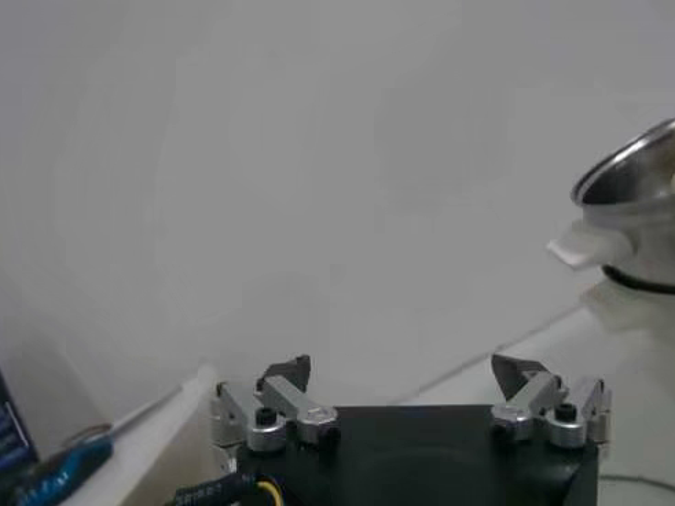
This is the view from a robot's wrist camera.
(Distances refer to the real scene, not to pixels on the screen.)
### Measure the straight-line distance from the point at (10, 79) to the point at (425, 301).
68.5 cm

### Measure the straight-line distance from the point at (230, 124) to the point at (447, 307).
42.0 cm

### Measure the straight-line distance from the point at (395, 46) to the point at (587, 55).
27.0 cm

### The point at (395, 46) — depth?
62.9 cm

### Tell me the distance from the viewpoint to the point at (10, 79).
69.1 cm

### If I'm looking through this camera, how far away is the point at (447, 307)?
68.1 cm

